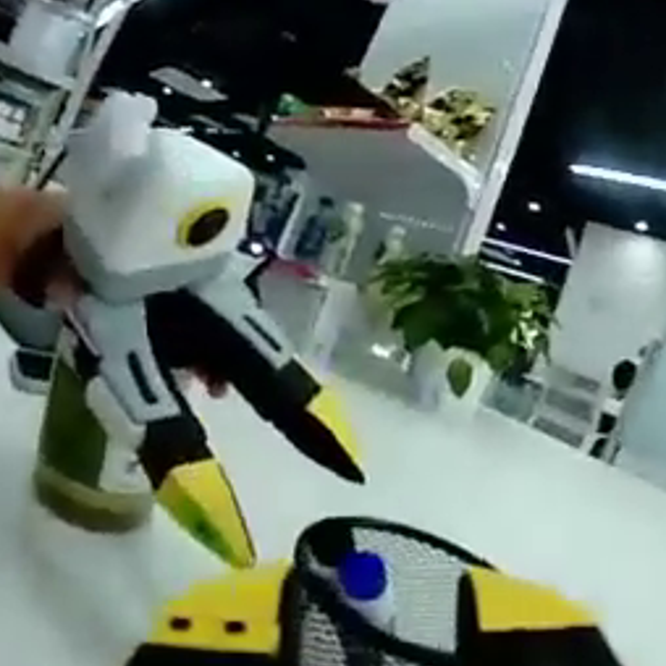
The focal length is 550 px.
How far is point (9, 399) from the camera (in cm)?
36.3
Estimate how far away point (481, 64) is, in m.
1.433
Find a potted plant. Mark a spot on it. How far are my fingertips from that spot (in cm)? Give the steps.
Where the fingertips would meet: pixel (432, 531), depth ≈ 12.8 cm
Potted plant: pixel (470, 326), depth ≈ 97.6 cm
Forward = object depth − fingertip depth = 97.6 − 12.8 = 84.8 cm
Right of the fingertips ≈ 13.8 cm
Down from the fingertips ≈ -1.9 cm
Total distance = √(forward² + right² + down²) = √(84.8² + 13.8² + (-1.9)²) = 85.9 cm
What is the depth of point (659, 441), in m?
1.275
